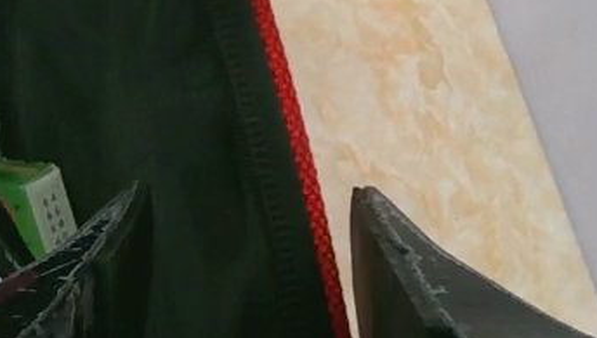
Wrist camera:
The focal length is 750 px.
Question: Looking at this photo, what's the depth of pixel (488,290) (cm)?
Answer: 9.9

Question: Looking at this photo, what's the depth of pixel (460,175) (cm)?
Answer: 53.7

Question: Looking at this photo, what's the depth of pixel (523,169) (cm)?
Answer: 56.5

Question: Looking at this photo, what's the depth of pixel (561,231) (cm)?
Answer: 56.6

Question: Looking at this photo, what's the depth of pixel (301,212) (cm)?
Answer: 12.1

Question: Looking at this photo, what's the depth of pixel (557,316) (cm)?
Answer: 54.2

